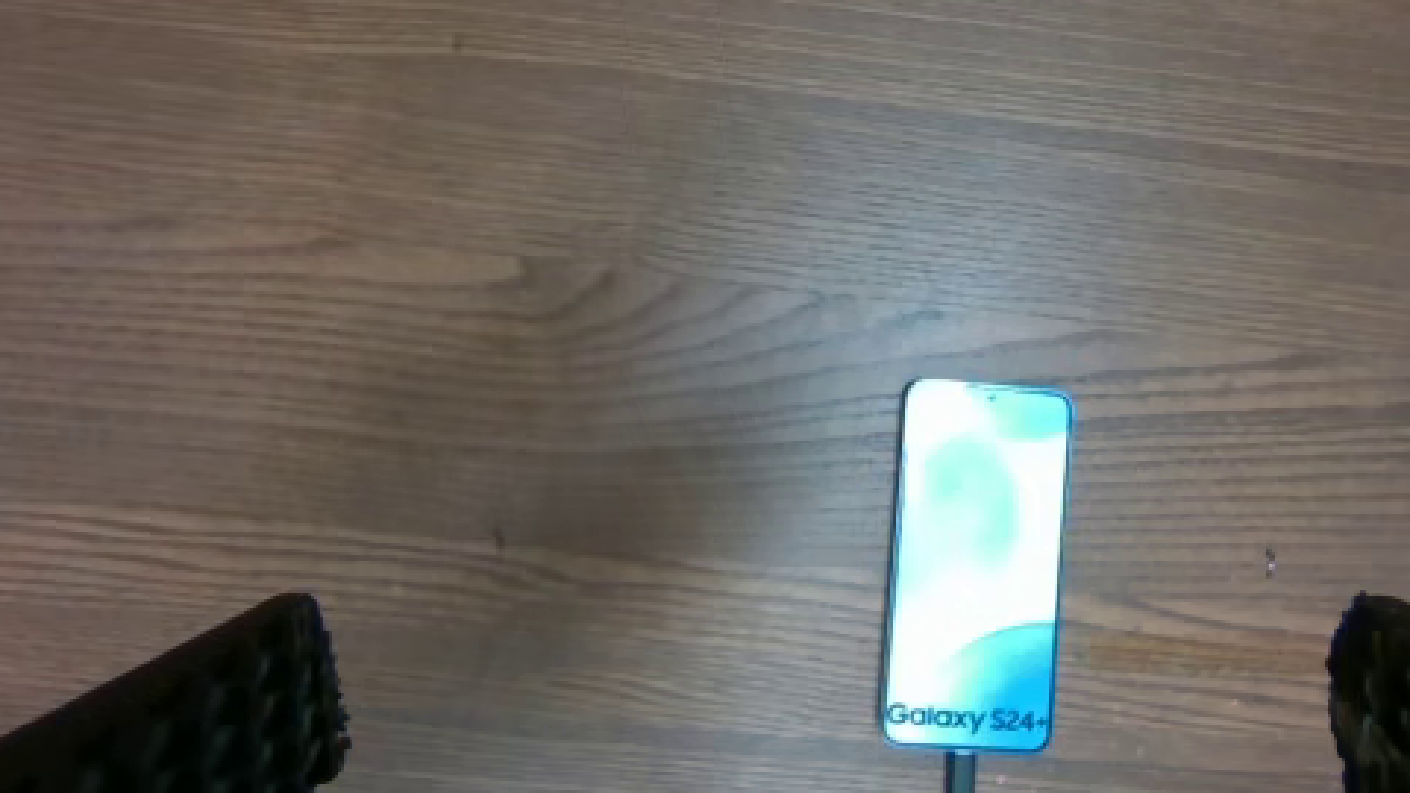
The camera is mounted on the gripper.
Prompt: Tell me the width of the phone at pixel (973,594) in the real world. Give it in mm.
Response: 76 millimetres.

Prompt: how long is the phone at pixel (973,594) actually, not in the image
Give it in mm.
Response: 158 millimetres.

